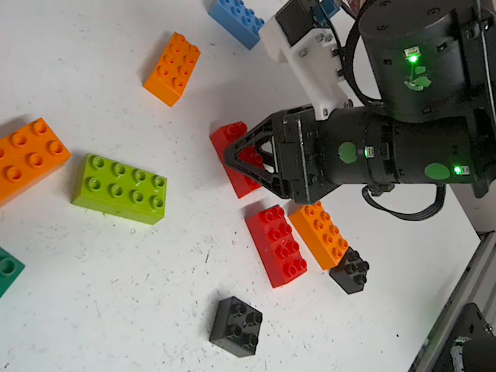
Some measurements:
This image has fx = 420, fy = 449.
Treating the image as a 2D array with row 0 at the bottom, is the small black square brick at (236, 322) in a lower-numbered row than the orange brick at (0, 172)?
a: yes
b: no
a: yes
Which way would a fan aimed from the orange brick at (0, 172) at the small black square brick at (236, 322) push the air, left or right as seen by the camera?
a: right
b: left
a: right
If the image were rotated 90 degrees counterclockwise, would the small black square brick at (236, 322) be below or above the orange brick at (0, 172)?
a: above
b: below
a: above
